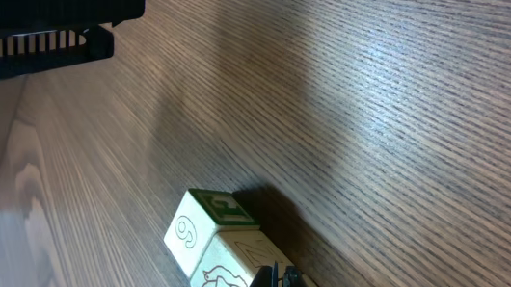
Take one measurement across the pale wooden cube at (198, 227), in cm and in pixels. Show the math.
Actual size ~ 3.7 cm
Edges: (169, 248), (234, 201)
Size in the image = sqrt((234 - 169)**2 + (248 - 201)**2) = 80 px
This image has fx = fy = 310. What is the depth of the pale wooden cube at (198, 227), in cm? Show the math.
Distance = focal length * actual size / size in the image = 310 * 3.7 / 80 = 14.3 cm
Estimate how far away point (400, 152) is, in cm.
11.8
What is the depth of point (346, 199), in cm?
12.9
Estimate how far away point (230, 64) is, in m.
0.184
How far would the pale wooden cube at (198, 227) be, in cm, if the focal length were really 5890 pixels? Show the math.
Distance = focal length * actual size / size in the image = 5890 * 3.7 / 80 = 272.4 cm
